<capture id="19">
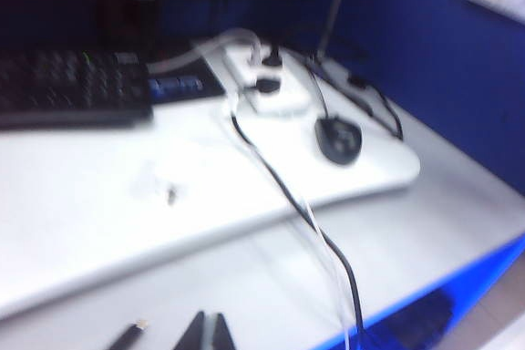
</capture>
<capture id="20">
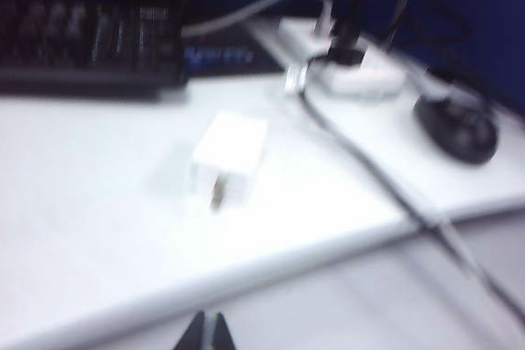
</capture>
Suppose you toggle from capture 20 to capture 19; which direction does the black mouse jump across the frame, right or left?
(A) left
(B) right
(A)
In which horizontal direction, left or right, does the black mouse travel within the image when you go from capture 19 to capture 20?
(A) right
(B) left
(A)
